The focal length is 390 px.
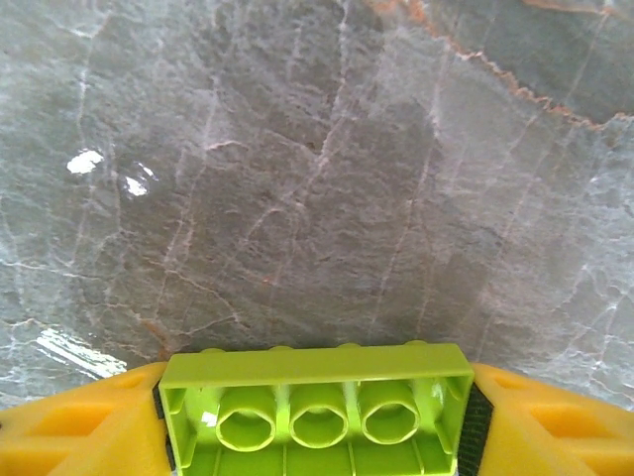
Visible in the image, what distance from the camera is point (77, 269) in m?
0.08

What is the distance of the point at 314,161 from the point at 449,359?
0.166 feet

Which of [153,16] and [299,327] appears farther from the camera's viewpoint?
[299,327]

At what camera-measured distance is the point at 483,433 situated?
0.08 m

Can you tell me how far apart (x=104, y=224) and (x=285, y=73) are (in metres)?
0.05

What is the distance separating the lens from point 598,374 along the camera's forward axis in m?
0.10

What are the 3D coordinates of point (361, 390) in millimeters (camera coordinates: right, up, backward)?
(11, -34, -86)

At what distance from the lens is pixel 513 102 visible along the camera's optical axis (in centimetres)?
7.2

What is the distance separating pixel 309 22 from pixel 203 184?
0.04 meters

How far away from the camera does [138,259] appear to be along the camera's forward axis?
0.08 m

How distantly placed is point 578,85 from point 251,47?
6.0cm

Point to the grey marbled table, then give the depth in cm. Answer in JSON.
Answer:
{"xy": [298, 178], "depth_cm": 7.6}

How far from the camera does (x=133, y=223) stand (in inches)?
3.05

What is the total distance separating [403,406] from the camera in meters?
0.09

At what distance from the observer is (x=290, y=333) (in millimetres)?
90

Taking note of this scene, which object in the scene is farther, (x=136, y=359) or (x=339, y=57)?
(x=136, y=359)

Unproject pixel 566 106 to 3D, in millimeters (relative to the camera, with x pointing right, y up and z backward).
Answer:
(48, 25, -73)
